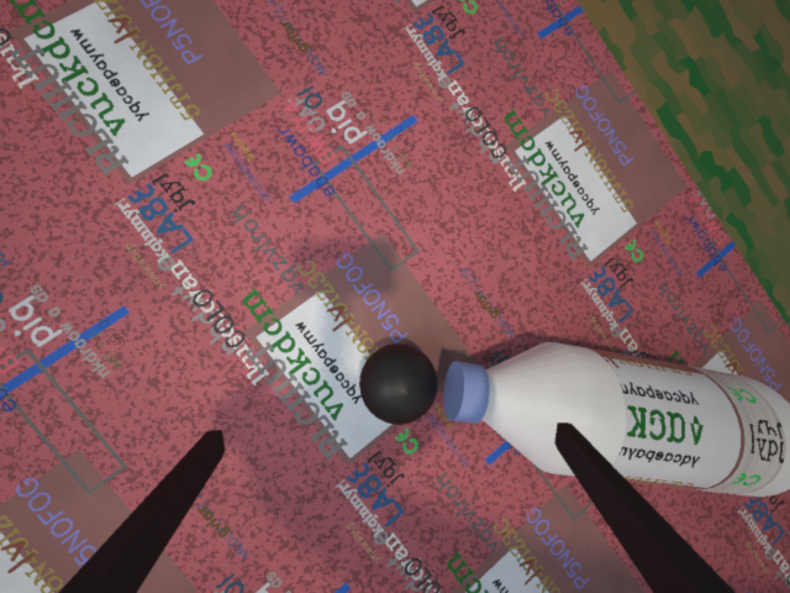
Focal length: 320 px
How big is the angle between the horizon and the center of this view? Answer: Approximately 81°
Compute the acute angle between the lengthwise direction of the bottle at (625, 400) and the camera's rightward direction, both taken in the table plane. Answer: Approximately 10°
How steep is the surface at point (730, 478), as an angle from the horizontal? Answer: Approximately 32°
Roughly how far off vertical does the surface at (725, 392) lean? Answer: Approximately 45°
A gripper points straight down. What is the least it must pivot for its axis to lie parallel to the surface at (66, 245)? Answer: Approximately 90°
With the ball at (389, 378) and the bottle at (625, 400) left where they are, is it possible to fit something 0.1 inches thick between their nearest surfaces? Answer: Yes
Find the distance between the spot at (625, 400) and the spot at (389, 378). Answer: Approximately 4.3 inches
